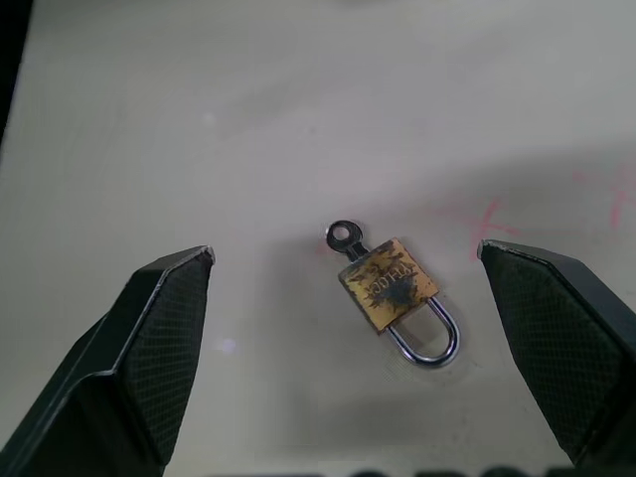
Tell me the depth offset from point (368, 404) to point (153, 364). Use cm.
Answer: -5
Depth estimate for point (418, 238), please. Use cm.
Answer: 14
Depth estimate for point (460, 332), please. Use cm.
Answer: 12
